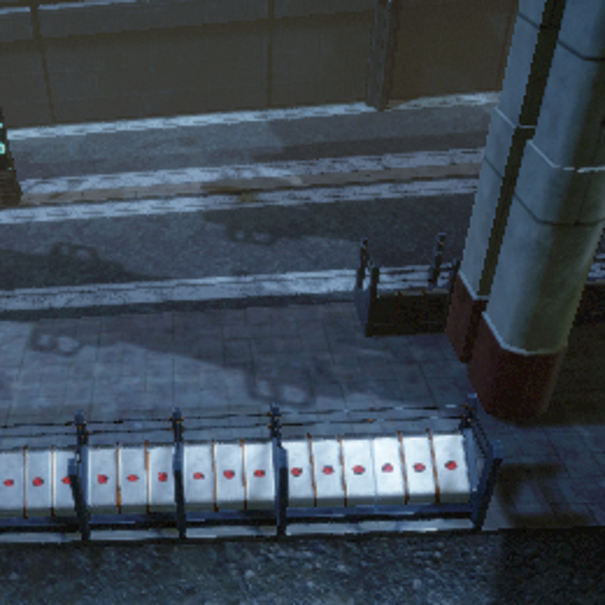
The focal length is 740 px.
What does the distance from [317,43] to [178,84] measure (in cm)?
377

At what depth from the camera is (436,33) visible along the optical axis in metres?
21.1

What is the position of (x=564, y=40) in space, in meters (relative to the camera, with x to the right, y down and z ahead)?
(2.57, -2.67, 8.87)

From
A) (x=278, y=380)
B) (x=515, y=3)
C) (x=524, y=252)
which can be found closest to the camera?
(x=524, y=252)

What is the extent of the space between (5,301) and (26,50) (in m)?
9.36

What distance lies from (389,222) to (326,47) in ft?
23.5

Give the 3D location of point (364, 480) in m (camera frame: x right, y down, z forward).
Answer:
(0.68, 2.19, 9.26)

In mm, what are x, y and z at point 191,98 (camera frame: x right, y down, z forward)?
(-3191, -5520, 20855)

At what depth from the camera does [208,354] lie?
1194cm

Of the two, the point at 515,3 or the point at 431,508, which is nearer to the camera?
the point at 431,508

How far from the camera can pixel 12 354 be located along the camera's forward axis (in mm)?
11692

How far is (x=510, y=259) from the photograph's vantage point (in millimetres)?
10134

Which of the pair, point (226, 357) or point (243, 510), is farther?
point (226, 357)

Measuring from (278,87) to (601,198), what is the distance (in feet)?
44.1

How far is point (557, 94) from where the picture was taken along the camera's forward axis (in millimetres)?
9030

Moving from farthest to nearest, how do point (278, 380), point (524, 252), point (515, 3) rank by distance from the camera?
1. point (515, 3)
2. point (278, 380)
3. point (524, 252)

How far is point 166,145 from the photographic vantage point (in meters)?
19.2

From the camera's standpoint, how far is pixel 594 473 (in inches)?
404

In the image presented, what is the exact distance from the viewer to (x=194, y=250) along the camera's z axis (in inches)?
581

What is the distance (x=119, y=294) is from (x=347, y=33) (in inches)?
427

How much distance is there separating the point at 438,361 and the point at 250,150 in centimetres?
899

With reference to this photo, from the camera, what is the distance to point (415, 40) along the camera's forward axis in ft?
69.4
